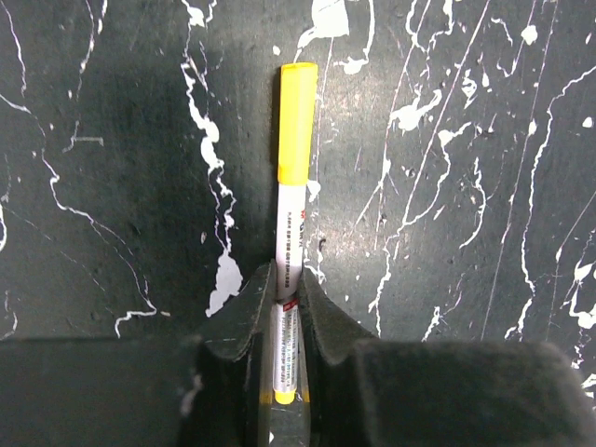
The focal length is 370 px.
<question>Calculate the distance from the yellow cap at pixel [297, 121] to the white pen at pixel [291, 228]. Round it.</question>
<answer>The distance separating the yellow cap at pixel [297, 121] and the white pen at pixel [291, 228] is roughly 4 centimeters.</answer>
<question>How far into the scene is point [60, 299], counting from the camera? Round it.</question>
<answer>Point [60, 299] appears at a camera distance of 14 centimeters.</answer>
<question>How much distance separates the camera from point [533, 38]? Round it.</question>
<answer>Point [533, 38] has a depth from the camera of 14 centimeters.</answer>
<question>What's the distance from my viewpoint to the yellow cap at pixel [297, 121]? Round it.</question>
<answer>Along the camera's viewing axis, the yellow cap at pixel [297, 121] is 12 centimeters out.</answer>
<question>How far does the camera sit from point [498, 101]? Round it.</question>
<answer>Point [498, 101] appears at a camera distance of 15 centimeters.</answer>
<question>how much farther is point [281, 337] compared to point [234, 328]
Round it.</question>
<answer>Compared with point [234, 328], point [281, 337] is farther from the lens by 6 centimeters.</answer>
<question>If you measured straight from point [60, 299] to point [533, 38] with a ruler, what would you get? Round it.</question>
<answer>Going straight from point [60, 299] to point [533, 38] covers 21 centimeters.</answer>
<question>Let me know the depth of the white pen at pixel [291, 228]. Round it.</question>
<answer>In this image, the depth of the white pen at pixel [291, 228] is roughly 13 centimeters.</answer>
